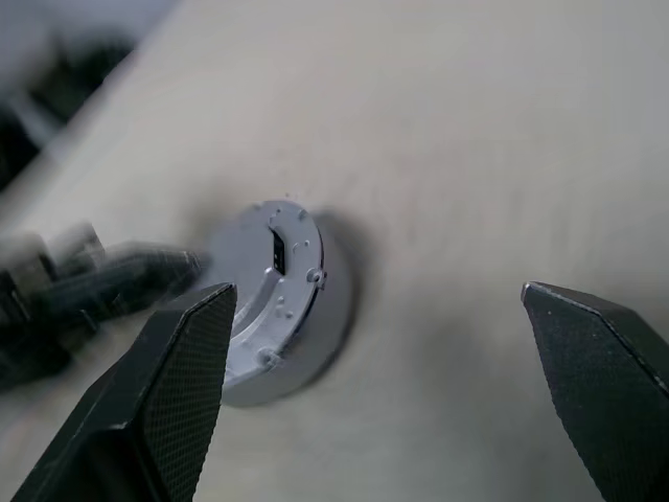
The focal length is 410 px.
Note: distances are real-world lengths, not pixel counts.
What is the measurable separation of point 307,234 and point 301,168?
10.9 centimetres

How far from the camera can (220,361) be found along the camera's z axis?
0.090 metres

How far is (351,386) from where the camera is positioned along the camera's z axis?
0.576 ft

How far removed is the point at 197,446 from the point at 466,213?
151 mm

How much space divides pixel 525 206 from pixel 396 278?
0.208 ft

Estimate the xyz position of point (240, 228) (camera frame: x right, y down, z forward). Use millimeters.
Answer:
(-46, -12, 212)

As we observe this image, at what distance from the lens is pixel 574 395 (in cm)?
7.8

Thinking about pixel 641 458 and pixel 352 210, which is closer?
pixel 641 458

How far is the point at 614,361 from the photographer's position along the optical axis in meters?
0.068

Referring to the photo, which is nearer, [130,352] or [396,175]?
[130,352]

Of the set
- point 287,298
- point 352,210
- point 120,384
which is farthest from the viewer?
point 352,210

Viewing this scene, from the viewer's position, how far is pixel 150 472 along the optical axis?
5.9 centimetres

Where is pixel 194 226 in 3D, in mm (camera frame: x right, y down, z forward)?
(-106, -20, 325)

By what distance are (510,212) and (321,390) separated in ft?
0.371

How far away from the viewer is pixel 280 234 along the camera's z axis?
198 mm

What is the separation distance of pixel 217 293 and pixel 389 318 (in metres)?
0.107

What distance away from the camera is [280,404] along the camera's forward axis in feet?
0.633

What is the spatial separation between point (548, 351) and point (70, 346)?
20.3 centimetres

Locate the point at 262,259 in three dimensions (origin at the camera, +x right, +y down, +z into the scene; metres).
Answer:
(-0.030, 0.004, 0.188)

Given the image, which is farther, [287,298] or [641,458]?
[287,298]

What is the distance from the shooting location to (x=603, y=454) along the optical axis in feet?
0.228

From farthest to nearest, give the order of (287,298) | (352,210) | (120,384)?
(352,210), (287,298), (120,384)

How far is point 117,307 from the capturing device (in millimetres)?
195
